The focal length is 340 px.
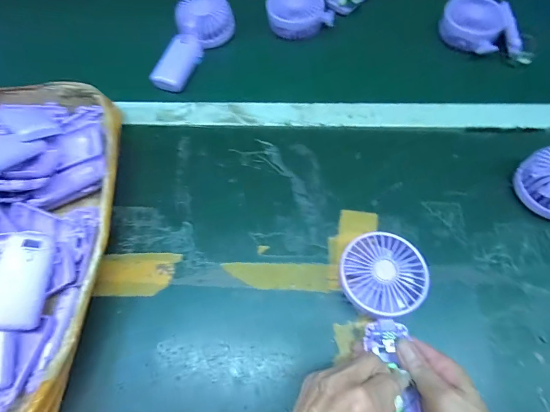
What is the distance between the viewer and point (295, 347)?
13.83 inches

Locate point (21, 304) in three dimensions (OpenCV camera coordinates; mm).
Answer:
(-248, 96, 343)

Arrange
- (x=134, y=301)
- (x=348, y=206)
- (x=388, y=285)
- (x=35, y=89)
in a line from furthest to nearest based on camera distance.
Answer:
(x=35, y=89) > (x=348, y=206) > (x=134, y=301) > (x=388, y=285)

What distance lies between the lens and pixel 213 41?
551 mm

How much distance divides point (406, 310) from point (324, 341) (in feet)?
0.30

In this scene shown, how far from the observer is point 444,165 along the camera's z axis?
0.44 m

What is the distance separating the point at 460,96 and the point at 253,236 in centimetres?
42.2

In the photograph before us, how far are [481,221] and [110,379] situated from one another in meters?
0.45

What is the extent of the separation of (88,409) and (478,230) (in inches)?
18.16

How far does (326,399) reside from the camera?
242 mm

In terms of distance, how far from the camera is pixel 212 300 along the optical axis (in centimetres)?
37.9

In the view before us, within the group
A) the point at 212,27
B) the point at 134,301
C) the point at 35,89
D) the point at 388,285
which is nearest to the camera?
the point at 388,285

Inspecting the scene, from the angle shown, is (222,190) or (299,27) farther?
(299,27)

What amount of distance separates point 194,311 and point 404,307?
8.70 inches

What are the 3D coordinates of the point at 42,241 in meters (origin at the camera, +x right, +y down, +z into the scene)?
(-0.240, 0.037, 0.362)

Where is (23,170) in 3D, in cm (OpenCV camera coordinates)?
(-29.2, -4.1, 40.8)

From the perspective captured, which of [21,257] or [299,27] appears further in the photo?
[299,27]

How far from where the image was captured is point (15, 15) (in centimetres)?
71.2

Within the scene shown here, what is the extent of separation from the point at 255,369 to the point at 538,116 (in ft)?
1.61

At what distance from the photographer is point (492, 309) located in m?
0.35

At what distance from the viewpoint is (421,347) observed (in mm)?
311

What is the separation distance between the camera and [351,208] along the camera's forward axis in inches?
16.47

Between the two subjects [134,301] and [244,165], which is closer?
[134,301]
